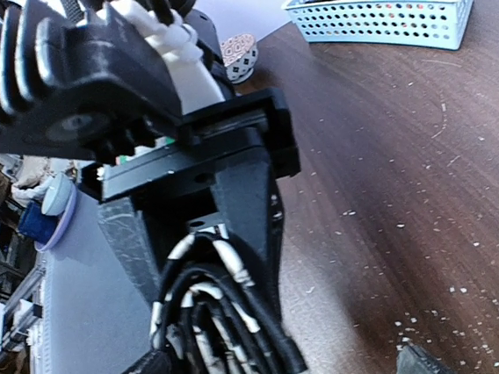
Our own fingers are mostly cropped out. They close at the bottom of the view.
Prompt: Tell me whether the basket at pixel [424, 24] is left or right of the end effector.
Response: right

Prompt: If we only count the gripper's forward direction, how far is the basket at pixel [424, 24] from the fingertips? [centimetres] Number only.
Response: 33

